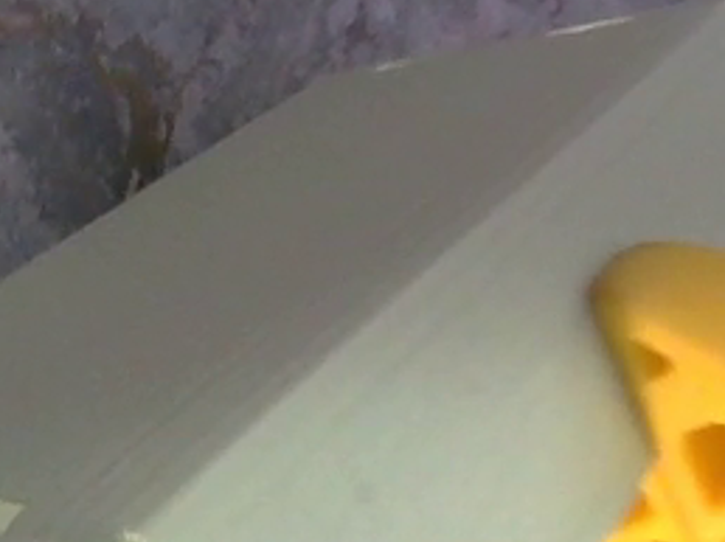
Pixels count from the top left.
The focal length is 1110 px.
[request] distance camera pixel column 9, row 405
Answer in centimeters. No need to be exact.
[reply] 14 centimeters
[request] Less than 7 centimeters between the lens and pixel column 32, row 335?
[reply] no
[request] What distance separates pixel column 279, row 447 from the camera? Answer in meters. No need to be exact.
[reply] 0.11 meters
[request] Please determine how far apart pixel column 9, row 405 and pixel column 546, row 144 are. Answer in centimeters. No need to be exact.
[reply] 8 centimeters
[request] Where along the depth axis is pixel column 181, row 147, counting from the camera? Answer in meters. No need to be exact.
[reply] 0.28 meters
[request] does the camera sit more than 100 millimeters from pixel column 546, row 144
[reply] yes
